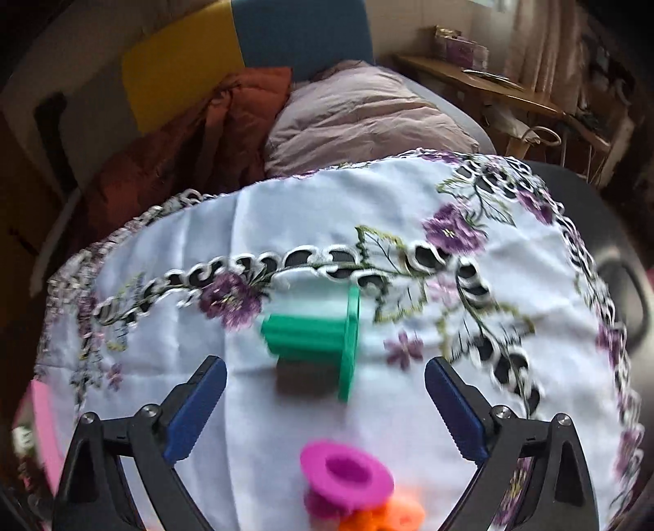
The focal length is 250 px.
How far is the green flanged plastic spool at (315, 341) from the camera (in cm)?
15.1
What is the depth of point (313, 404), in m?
0.155
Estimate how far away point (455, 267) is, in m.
0.193
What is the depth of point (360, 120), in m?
0.335
